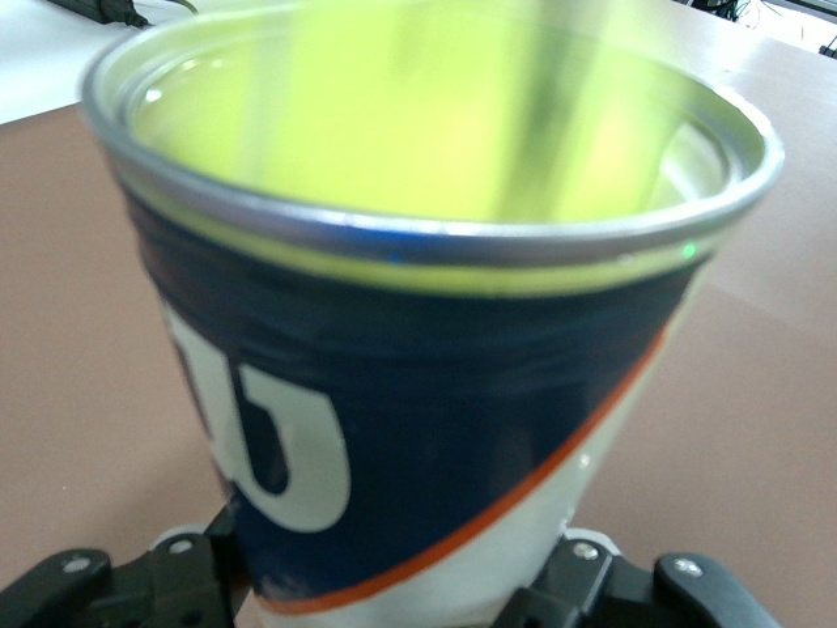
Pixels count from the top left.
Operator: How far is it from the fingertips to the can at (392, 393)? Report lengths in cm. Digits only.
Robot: 10.5
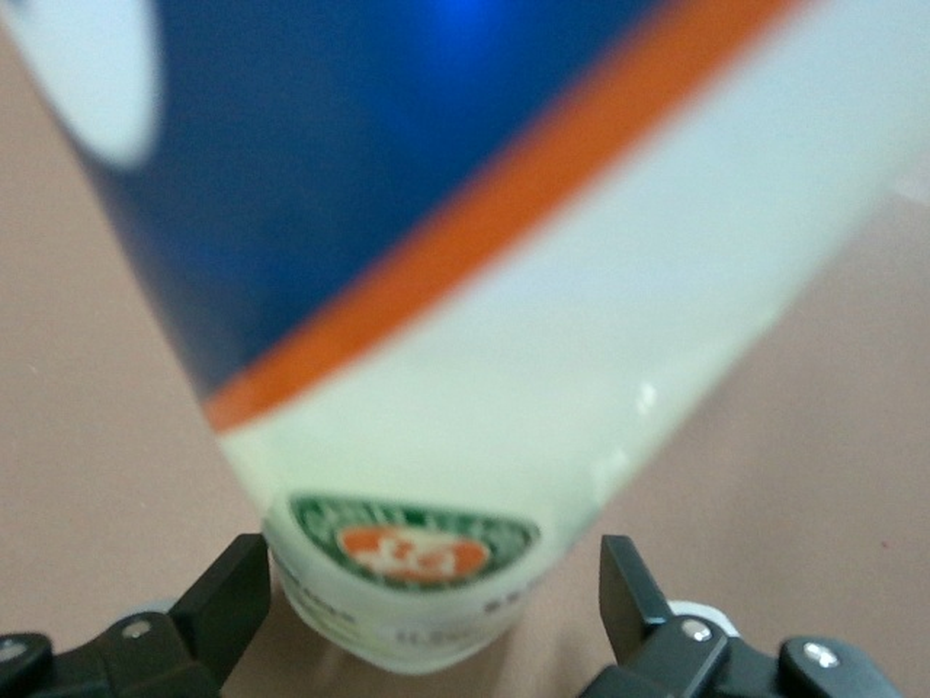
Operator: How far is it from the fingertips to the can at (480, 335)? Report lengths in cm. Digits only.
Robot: 9.8
